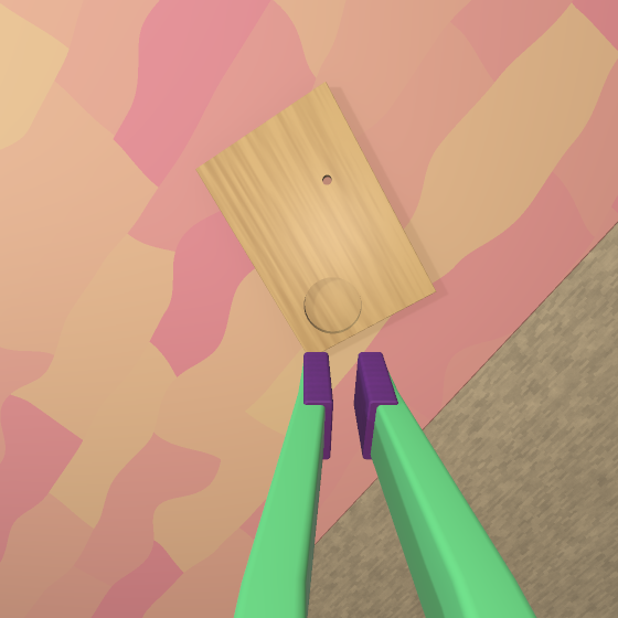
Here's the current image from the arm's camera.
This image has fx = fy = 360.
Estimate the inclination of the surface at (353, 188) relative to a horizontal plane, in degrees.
0
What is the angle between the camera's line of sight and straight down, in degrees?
13
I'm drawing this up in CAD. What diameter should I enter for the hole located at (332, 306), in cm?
5
